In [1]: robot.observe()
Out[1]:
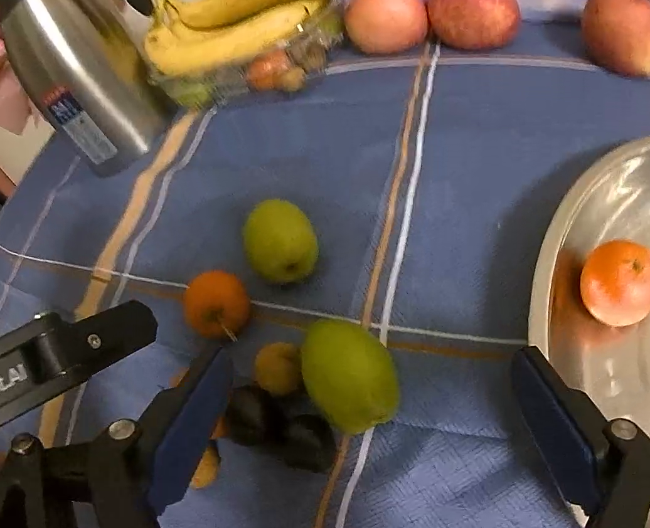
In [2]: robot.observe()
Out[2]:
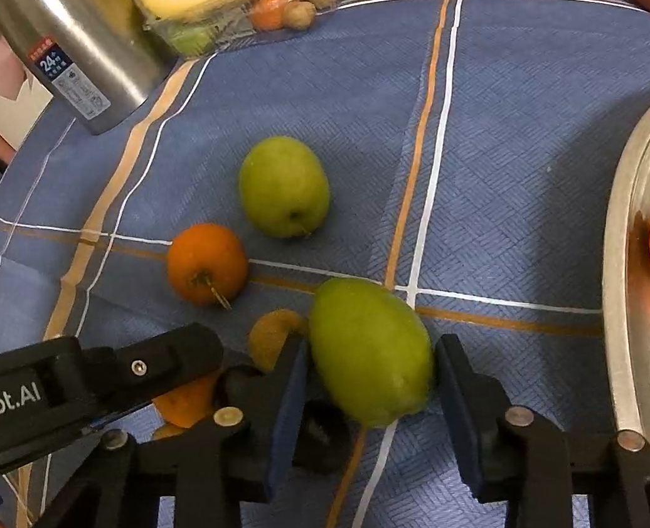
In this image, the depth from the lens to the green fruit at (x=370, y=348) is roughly 106 mm.
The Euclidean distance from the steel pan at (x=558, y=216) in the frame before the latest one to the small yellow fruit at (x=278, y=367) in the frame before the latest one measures 143 mm.
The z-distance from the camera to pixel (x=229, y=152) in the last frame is 217 mm.
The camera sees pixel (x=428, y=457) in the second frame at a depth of 116 mm.
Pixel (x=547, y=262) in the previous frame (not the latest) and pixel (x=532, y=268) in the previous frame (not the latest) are 35 mm apart.
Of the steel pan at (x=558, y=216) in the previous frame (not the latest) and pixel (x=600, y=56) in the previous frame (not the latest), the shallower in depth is the steel pan at (x=558, y=216) in the previous frame (not the latest).
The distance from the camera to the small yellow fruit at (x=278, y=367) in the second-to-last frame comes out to 172 mm.
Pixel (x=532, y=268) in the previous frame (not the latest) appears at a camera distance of 169 mm.
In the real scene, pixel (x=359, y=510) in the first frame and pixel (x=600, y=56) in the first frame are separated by 337 mm, point to point.
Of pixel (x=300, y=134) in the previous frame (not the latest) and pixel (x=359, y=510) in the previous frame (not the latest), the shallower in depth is pixel (x=359, y=510) in the previous frame (not the latest).
